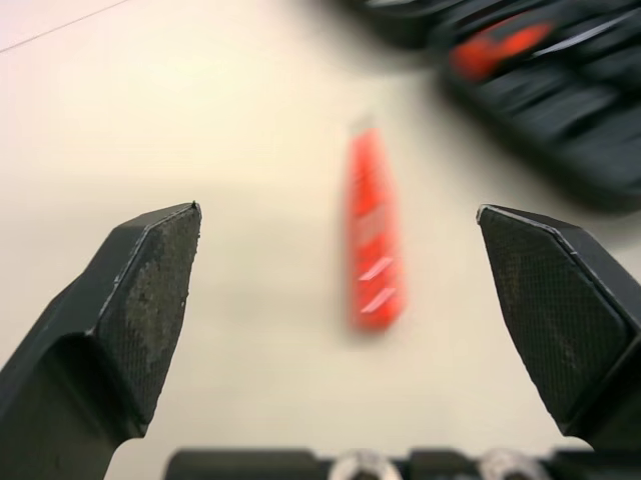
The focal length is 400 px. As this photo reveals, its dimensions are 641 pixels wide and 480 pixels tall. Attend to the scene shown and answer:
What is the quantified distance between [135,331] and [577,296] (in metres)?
0.07

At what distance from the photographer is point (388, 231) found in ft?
0.59

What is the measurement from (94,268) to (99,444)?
0.03m

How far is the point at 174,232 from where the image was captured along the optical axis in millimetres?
81

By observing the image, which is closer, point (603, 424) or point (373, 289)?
point (603, 424)

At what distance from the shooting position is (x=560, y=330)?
0.220 feet

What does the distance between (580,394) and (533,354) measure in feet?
0.04

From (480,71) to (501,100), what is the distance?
0.03 m

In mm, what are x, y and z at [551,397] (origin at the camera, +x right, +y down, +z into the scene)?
(41, 28, 69)

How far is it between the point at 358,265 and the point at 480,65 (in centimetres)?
14.0

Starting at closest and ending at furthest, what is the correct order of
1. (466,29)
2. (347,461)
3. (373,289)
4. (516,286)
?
(347,461) < (516,286) < (373,289) < (466,29)

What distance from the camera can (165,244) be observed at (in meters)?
0.07

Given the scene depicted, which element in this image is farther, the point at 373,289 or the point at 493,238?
the point at 373,289

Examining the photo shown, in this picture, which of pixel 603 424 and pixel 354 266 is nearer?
pixel 603 424

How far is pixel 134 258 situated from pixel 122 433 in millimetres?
30

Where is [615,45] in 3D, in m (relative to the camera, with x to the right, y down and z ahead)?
(0.166, -0.109, 0.218)

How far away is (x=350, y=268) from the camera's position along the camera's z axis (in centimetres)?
17.1

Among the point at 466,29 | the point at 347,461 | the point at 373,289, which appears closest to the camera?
the point at 347,461

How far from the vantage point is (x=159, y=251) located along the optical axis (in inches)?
2.84

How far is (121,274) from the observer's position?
0.06 m

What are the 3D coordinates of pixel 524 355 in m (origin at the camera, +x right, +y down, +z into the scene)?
(0.041, 0.023, 0.078)

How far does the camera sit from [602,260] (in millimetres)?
64

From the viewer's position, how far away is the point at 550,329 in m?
0.07
